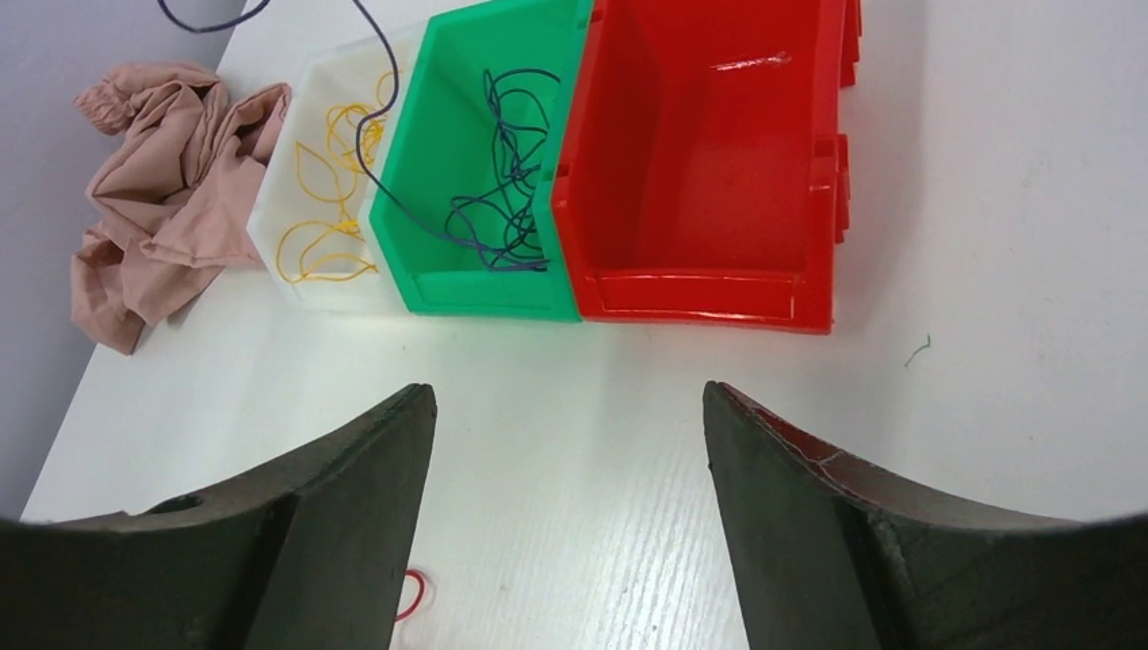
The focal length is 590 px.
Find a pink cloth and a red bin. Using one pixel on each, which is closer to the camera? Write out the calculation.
Pink cloth: at (173, 188), depth ≈ 54.8 cm
Red bin: at (699, 202), depth ≈ 32.4 cm
Comparison: 32.4 < 54.8
Closer: red bin
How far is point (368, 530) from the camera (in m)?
0.101
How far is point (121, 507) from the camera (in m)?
0.499
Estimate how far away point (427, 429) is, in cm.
14.0
